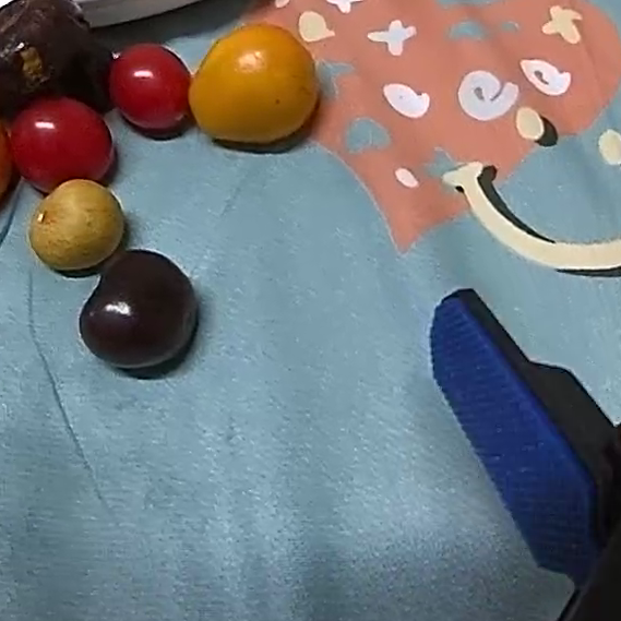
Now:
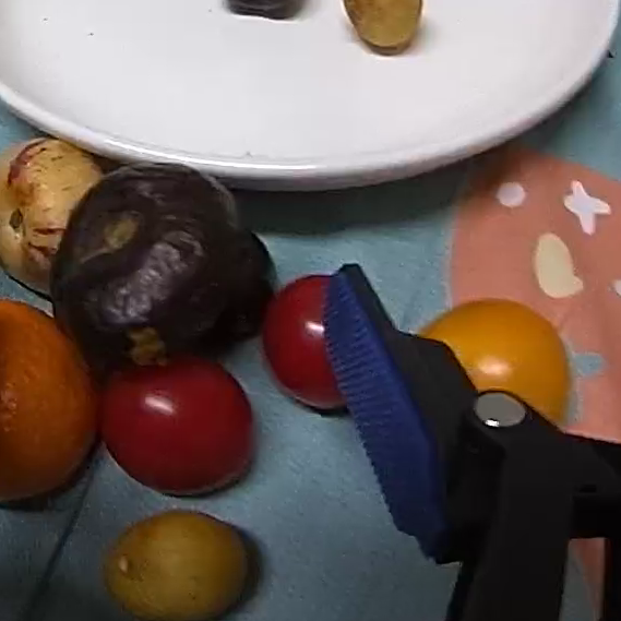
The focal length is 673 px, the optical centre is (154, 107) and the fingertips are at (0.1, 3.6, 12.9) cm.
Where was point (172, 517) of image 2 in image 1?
[63, 184]
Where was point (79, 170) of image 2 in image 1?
out of view
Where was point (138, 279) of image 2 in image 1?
[18, 33]
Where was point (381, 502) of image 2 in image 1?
[210, 175]
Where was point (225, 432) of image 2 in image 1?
[93, 141]
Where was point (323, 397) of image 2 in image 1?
[157, 118]
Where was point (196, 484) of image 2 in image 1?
[81, 177]
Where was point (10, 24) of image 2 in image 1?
out of view
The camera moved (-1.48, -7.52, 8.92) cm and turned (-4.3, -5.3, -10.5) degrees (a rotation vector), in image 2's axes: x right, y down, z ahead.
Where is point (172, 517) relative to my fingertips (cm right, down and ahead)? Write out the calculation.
In image 1: (63, 184)
Lens distortion: too large to triangulate
Depth by eye: about 11.2 cm
Right of the camera: about 0.3 cm
Down from the camera: about 7.9 cm
Offset = (right, down, depth) - fingertips = (0.3, 7.9, 11.2) - (0.1, 3.6, 12.9) = (0.2, 4.3, -1.7) cm
Between the fingers? no
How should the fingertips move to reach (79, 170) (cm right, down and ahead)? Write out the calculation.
In image 1: out of view, so can't triangulate
Depth by eye: about 16.8 cm
Right of the camera = (x - centre x) * depth / focal length = (79 - 154) * 16.8 / 673 = -1.9 cm
Down from the camera = (y - centre y) * depth / focal length = (170 - 107) * 16.8 / 673 = 1.6 cm
Offset = (right, down, depth) - fingertips = (-1.9, 1.6, 16.8) - (0.1, 3.6, 12.9) = (-2.0, -2.0, 3.9) cm
Between the fingers? no
